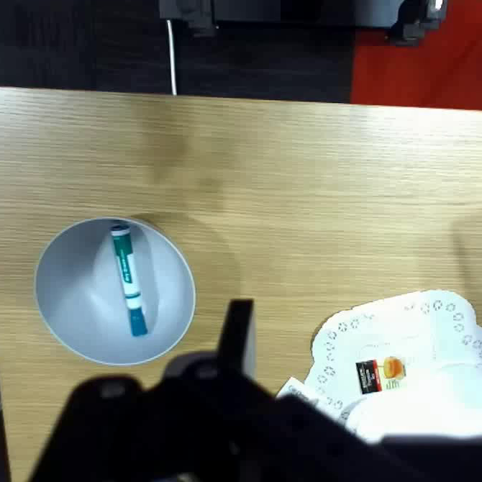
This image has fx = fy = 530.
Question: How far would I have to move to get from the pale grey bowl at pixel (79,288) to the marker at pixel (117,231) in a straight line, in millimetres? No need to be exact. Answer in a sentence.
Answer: The segment joining the pale grey bowl at pixel (79,288) and the marker at pixel (117,231) has a length of 93 mm.

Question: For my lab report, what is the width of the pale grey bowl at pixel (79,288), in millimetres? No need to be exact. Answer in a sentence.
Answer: In reality, the pale grey bowl at pixel (79,288) is 169 mm wide.

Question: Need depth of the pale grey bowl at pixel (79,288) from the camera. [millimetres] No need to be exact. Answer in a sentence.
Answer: Seen from the camera, the pale grey bowl at pixel (79,288) lies at a depth of 617 mm.

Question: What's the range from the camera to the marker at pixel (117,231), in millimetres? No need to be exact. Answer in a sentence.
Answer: The camera is separated from the marker at pixel (117,231) by 583 mm.

